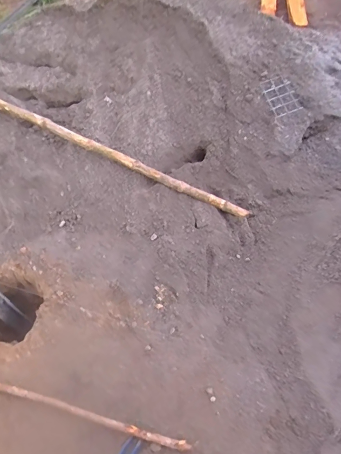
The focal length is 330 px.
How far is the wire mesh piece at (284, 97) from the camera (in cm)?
167.4
